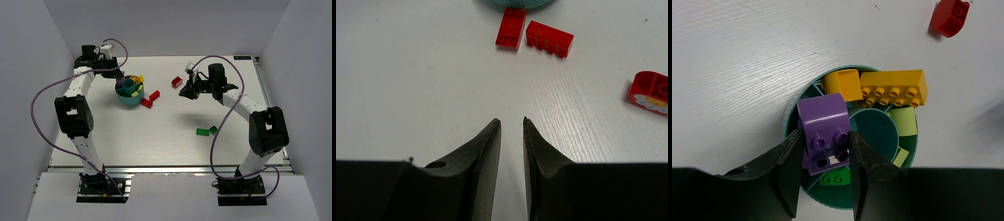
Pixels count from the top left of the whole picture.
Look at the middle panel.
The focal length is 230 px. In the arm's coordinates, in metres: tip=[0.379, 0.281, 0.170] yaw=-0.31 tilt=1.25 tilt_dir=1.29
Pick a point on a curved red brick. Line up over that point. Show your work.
Curved red brick: at (658, 93)
Where the gripper would land: (524, 153)
Gap right in the image ≈ 0.158 m
Gap up in the image ≈ 0.062 m
Image right, in the arm's axes = (cos(yaw), sin(yaw)) = (cos(-0.31), sin(-0.31)) = (0.952, -0.305)
Image up, in the arm's axes = (-sin(yaw), cos(yaw)) = (0.305, 0.952)
Move = gap right × image right + gap up × image up = 0.158 × (0.952, -0.305) + 0.062 × (0.305, 0.952) = (0.169, 0.011) m
Target = tip + move = (0.379, 0.281) + (0.169, 0.011) = (0.548, 0.292) m
Length of the move = √(0.169² + 0.011²) = 0.169 m
Lined up before moving (within 0.02 m)? 0.169 ≥ 0.02, so no
